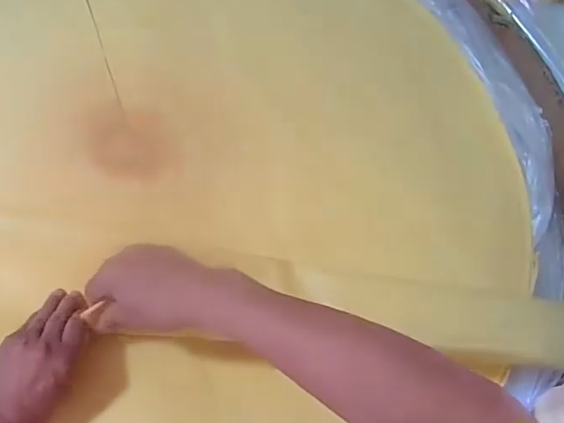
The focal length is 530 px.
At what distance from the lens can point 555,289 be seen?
51.8cm

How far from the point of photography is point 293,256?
0.50 meters

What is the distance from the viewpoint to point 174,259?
0.39 m

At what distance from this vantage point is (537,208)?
0.54 m

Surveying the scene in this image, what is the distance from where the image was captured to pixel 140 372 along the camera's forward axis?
0.44 meters

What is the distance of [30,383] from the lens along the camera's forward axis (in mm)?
350

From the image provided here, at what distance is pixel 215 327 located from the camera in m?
0.35
